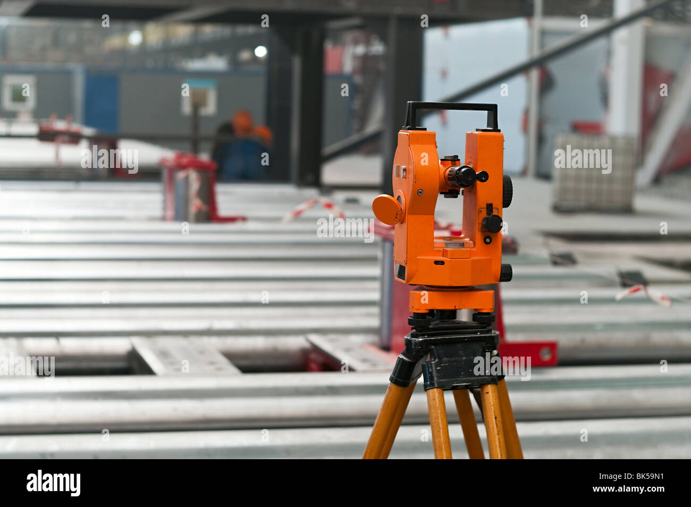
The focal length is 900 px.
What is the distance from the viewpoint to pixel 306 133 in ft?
39.2

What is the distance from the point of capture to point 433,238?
8.67ft

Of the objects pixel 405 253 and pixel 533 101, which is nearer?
pixel 405 253

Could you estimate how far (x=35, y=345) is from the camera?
14.8 feet

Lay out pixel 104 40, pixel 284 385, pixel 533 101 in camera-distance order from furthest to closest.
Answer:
pixel 104 40 > pixel 533 101 > pixel 284 385

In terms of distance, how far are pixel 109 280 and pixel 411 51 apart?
3.93 meters

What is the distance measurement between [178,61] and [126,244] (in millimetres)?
26226

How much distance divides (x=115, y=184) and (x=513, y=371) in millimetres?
9236

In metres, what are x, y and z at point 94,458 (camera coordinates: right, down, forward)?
(-0.88, 0.72, 3.15)

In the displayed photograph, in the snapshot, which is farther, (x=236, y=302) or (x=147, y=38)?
(x=147, y=38)

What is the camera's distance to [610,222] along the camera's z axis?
1148cm

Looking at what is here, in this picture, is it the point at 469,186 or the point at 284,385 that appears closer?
the point at 469,186

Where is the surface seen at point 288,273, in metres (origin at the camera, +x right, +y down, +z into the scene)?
(-0.40, 0.14, 6.37)

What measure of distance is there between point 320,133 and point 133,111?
38.2 ft

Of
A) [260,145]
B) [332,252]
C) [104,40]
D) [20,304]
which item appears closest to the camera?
[20,304]

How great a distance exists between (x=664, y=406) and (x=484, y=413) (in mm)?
1747

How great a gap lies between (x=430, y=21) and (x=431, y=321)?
6640 millimetres

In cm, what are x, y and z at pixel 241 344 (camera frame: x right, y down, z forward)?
(-54, 47, 468)

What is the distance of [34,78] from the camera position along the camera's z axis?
82.8 feet

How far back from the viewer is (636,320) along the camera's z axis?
535 centimetres

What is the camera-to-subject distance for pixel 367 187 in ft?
42.9

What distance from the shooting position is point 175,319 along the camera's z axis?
5086 millimetres

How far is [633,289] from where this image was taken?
15.9 feet
